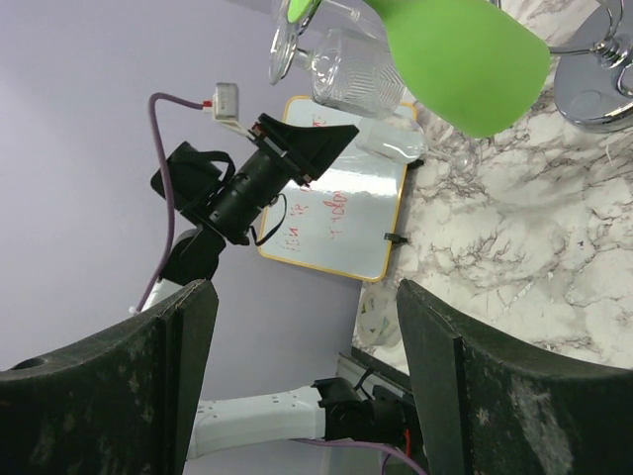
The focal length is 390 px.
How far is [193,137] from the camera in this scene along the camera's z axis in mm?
834

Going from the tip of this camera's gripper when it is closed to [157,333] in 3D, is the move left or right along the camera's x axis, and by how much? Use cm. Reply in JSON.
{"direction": "left", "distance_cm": 3.5}

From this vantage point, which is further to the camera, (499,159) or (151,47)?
(151,47)

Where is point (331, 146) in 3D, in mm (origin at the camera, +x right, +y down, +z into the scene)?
(15, -115, 478)

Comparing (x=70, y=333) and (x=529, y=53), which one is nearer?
(x=529, y=53)

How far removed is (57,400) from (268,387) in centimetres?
84.5

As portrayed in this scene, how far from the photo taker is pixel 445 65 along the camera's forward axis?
0.248 m

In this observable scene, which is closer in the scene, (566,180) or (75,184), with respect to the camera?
(566,180)

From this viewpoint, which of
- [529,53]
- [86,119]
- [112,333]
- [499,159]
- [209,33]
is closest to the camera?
[112,333]

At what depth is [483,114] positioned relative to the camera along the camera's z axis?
0.874ft

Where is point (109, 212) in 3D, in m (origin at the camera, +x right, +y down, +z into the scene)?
(-0.422, -0.056, 0.774)

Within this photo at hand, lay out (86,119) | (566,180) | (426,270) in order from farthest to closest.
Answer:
(86,119) → (426,270) → (566,180)

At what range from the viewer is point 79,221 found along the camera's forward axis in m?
0.757

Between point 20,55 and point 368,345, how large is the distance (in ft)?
2.921

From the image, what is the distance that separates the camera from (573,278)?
39.5 cm

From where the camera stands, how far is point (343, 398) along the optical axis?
0.558m

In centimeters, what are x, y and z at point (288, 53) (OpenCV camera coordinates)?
(-2.6, -15.6, 32.3)

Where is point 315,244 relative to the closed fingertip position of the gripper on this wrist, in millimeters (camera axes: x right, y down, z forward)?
(-3, -10, 636)

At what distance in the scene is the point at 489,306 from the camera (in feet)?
1.629

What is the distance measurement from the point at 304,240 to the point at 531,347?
716mm

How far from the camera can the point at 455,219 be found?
0.600 m

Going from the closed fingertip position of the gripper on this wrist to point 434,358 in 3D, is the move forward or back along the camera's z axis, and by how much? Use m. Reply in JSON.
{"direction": "back", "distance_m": 0.048}

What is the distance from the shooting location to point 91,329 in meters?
0.751

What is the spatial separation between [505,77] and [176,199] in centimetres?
36.0

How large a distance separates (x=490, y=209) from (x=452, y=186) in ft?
0.343

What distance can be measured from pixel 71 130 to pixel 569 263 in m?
0.872

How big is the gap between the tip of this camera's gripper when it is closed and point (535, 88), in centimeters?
22.0
